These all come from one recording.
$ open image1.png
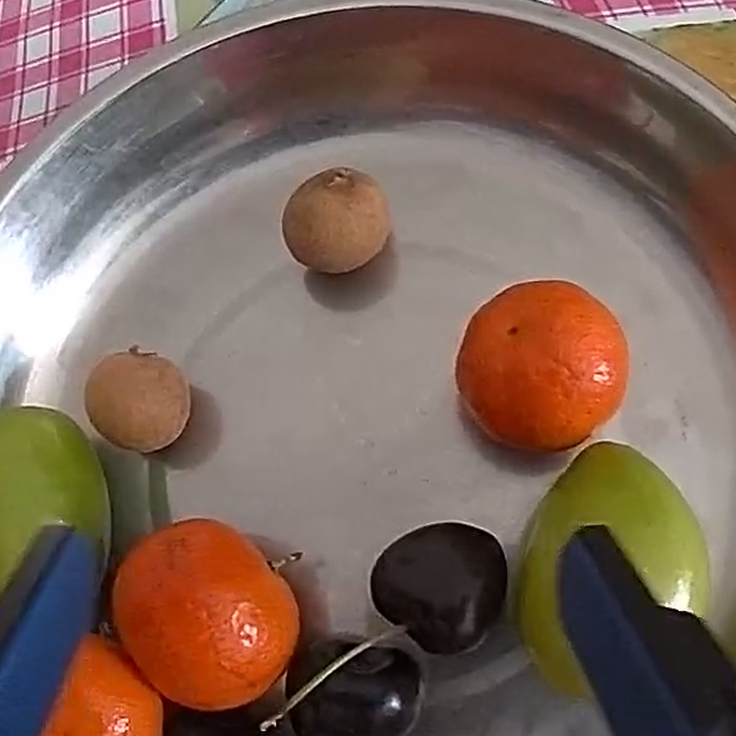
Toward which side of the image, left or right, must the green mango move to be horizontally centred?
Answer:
Right
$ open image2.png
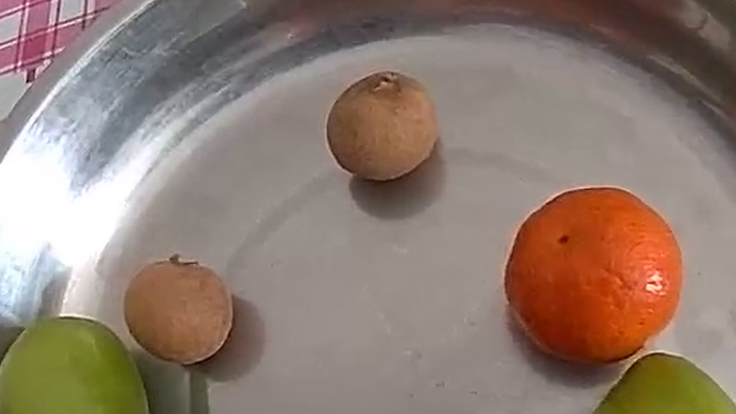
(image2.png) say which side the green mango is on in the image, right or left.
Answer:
Left
